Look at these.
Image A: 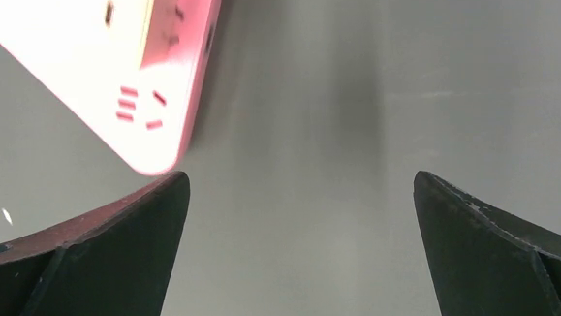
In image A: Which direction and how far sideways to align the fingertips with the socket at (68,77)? Left 10.9 cm.
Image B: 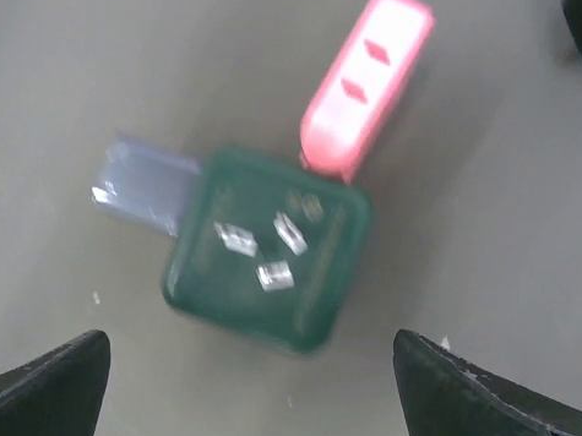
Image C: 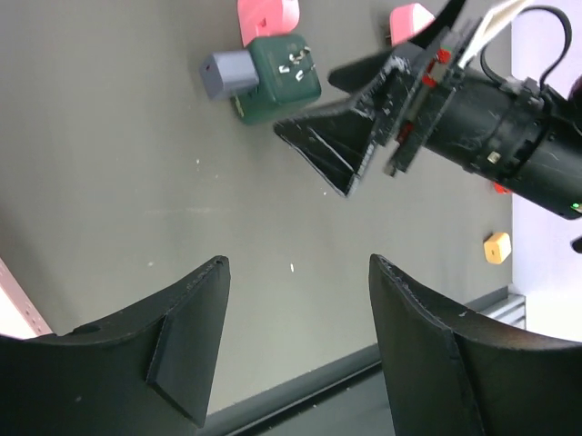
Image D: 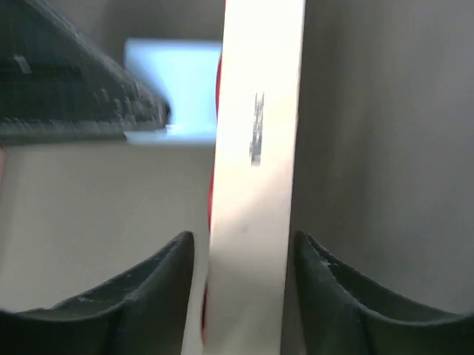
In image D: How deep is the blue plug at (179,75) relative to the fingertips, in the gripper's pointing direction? 4.9 cm.
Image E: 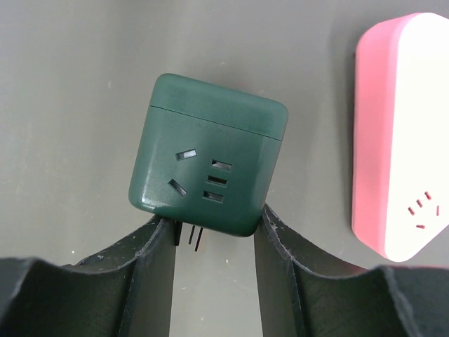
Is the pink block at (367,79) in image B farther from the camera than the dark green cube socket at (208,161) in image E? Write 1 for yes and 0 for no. 1
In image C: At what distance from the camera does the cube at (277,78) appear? 27.7 cm.
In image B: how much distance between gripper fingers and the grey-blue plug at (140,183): 6.5 cm.
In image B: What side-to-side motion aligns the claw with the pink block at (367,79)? Right 3.3 cm.
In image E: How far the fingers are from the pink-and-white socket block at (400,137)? 10.3 cm.
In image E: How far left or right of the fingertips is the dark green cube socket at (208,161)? Left 0.3 cm.
